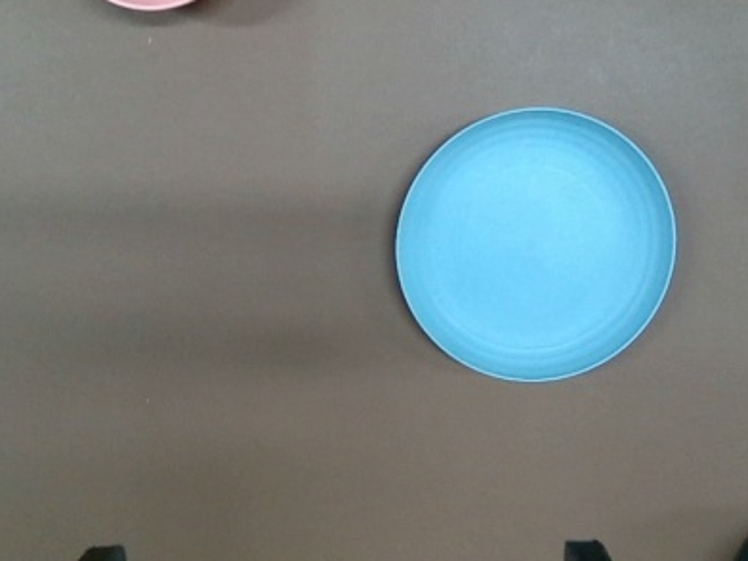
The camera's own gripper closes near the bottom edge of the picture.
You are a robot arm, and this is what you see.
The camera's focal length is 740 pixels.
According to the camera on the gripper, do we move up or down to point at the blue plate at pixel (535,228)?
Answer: up
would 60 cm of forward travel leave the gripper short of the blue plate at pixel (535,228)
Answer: no
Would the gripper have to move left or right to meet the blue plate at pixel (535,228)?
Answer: right
